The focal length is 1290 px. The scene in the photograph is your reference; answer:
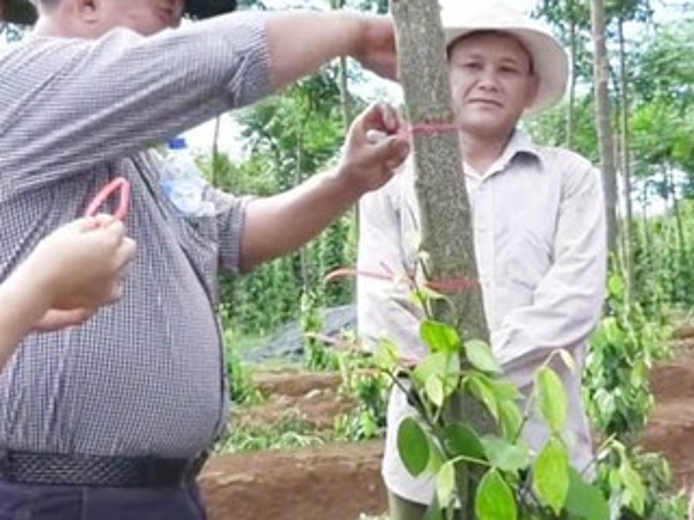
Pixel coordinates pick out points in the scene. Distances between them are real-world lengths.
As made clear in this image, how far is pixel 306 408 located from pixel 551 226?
20.7ft

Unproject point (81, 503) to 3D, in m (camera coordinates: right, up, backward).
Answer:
(-0.38, -0.34, -1.83)

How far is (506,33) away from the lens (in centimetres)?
277

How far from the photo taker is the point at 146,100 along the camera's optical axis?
65.8 inches

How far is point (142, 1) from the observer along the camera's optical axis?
1.94 meters

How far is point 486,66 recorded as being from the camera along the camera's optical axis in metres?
2.78

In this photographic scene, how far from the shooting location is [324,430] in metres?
8.35

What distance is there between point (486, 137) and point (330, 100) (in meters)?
9.79

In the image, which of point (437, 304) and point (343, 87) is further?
point (343, 87)

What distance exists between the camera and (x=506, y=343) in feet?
8.90

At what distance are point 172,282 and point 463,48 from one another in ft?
3.65

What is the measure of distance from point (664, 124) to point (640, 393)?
1463 centimetres

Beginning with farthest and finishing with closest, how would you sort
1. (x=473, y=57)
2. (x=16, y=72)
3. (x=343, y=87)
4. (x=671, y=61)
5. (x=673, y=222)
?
(x=673, y=222), (x=671, y=61), (x=343, y=87), (x=473, y=57), (x=16, y=72)

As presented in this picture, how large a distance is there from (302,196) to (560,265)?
79 centimetres

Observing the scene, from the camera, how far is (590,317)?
276cm

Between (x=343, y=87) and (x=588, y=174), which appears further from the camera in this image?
(x=343, y=87)

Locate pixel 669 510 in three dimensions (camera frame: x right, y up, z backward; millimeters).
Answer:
(1284, -998, -5269)

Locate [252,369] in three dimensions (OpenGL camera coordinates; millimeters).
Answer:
(-857, -991, -11746)

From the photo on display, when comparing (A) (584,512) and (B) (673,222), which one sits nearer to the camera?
(A) (584,512)

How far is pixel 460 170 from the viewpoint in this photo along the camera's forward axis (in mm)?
1871

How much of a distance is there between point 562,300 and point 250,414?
6.08m

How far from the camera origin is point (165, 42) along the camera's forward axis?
167cm

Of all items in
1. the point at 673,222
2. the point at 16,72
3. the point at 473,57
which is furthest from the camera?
the point at 673,222
